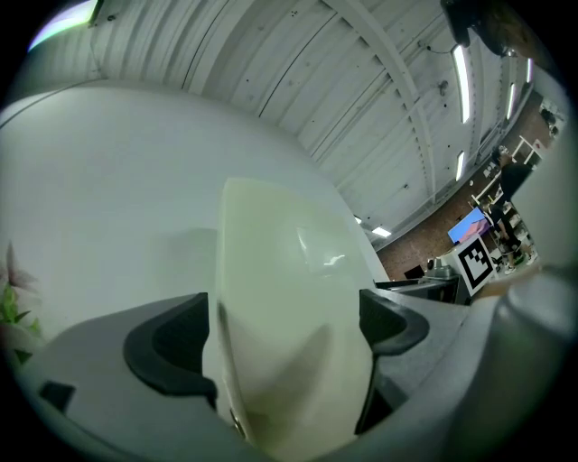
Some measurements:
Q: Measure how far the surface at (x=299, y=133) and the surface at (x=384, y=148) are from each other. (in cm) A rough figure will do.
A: 131 cm.
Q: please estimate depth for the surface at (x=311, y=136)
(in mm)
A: 1300 mm.
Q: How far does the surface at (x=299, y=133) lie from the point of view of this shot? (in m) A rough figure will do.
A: 1.25 m.
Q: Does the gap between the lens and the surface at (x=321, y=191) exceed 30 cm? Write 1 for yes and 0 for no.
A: 1
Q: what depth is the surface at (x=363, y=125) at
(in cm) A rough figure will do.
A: 126 cm.
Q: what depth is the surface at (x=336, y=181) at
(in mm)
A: 1945 mm.
